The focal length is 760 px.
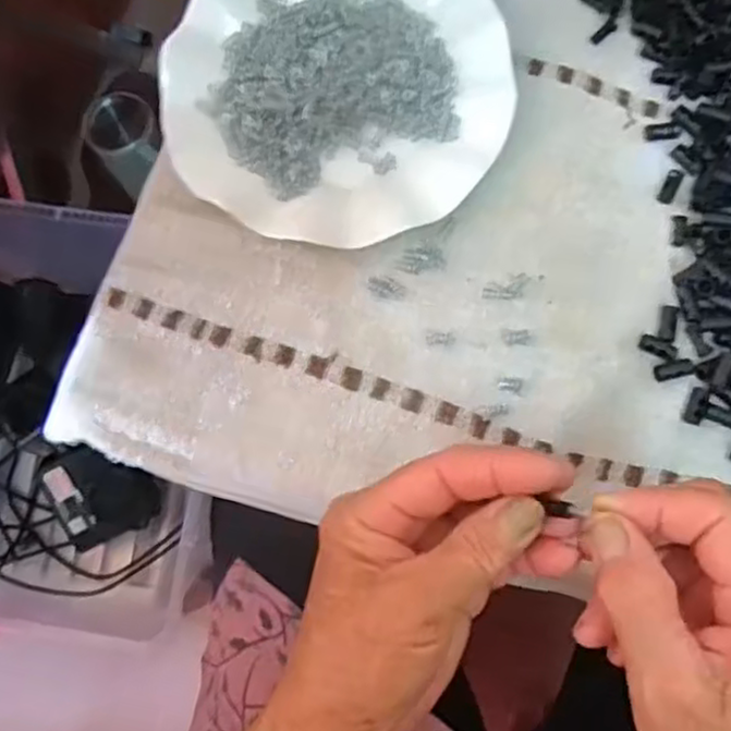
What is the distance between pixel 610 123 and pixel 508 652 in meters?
0.435

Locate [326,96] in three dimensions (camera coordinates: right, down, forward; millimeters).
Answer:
(-21, -142, 395)

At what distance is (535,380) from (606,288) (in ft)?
0.208

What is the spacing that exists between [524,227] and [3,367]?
464 millimetres

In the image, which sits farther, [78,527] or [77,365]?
[78,527]

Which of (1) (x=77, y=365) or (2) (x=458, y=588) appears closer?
(2) (x=458, y=588)

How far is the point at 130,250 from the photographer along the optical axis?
0.404 metres

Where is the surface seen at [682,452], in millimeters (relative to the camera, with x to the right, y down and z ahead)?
(157, 43, 376)

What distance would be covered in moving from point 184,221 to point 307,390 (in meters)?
0.114

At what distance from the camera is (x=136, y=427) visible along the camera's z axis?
0.382m

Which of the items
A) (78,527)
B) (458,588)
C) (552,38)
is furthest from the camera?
(78,527)

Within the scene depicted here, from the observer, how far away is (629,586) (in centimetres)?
26.6

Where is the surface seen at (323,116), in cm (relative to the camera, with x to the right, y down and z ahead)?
(-2.3, -13.3, 40.1)

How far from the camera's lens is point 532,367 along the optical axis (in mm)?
386

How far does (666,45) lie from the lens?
1.354 ft

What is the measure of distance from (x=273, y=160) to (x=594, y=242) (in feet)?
0.577

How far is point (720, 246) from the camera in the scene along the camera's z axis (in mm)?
390

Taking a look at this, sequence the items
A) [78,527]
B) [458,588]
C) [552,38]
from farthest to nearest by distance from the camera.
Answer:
[78,527], [552,38], [458,588]

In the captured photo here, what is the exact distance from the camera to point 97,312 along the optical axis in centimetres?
39.8

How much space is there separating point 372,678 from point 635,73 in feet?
1.141

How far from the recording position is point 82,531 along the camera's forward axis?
0.609 metres

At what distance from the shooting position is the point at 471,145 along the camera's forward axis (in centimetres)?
40.0

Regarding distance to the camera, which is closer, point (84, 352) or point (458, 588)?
point (458, 588)
